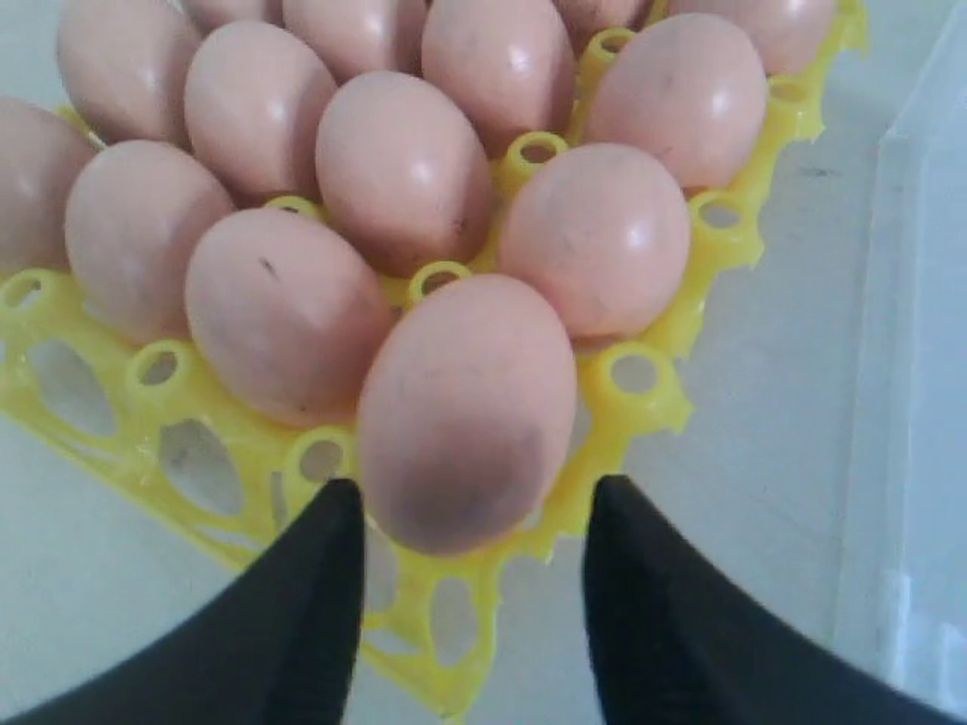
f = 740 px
### Check whether the width of the corner egg at x=466, y=411 is under 10 centimeters. Answer yes or no.
Yes

### Please tell me the depth of the corner egg at x=466, y=411 as seen from the camera.
12.3 centimeters

